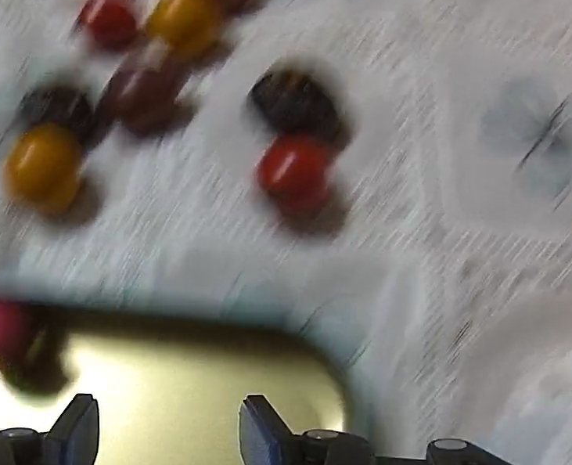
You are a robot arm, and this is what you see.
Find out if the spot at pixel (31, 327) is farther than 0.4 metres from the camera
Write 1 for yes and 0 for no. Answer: 0
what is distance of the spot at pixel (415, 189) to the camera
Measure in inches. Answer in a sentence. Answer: In camera coordinates, the spot at pixel (415, 189) has a depth of 10.6 inches.
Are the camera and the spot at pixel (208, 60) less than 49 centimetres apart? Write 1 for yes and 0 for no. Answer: 1
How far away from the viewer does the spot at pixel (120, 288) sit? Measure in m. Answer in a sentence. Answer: Along the camera's viewing axis, the spot at pixel (120, 288) is 0.250 metres out.
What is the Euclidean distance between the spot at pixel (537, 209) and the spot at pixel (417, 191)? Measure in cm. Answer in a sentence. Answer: distance from the spot at pixel (537, 209) to the spot at pixel (417, 191) is roughly 6.1 centimetres
